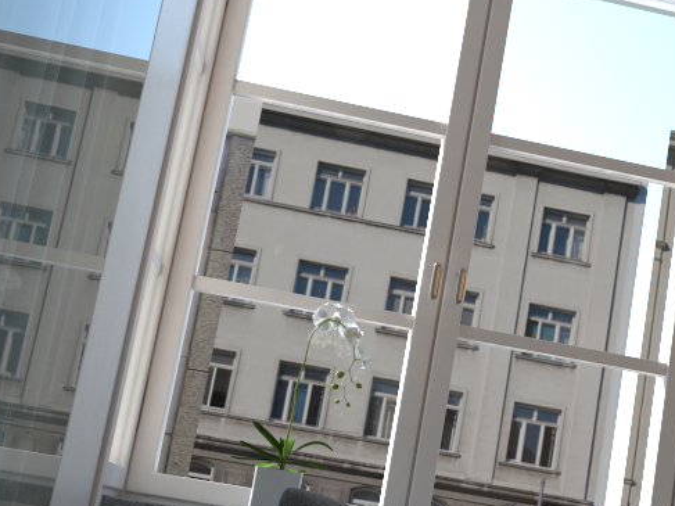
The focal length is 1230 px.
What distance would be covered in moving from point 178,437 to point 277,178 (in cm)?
1367

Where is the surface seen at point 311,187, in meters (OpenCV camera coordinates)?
(-1.26, -3.22, 61.81)

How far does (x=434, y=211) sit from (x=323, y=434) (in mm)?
56741

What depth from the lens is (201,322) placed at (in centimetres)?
6058

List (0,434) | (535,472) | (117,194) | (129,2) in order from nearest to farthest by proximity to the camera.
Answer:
(0,434) → (129,2) → (117,194) → (535,472)

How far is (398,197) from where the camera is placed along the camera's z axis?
60.7 meters

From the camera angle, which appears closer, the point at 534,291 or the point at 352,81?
the point at 352,81

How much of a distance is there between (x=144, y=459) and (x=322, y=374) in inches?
2252

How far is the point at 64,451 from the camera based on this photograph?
6.99 feet

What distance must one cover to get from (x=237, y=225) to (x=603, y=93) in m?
34.4

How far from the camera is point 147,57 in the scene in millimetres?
2245

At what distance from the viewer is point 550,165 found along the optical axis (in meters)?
58.8

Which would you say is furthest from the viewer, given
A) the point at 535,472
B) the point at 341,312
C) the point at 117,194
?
the point at 535,472

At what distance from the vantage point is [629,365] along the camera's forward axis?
3.18m

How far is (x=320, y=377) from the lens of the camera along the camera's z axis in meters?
60.0

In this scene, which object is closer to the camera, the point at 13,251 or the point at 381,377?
the point at 13,251

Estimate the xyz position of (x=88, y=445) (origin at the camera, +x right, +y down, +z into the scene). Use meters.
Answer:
(-0.47, 0.37, 2.38)

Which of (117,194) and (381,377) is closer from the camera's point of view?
(117,194)

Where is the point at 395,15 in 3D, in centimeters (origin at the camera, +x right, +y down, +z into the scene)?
(145, -579, 3037)

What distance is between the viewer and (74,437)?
2204mm

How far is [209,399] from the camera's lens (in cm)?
6073

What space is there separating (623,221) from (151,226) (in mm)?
56253

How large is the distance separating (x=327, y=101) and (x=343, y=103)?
40 millimetres
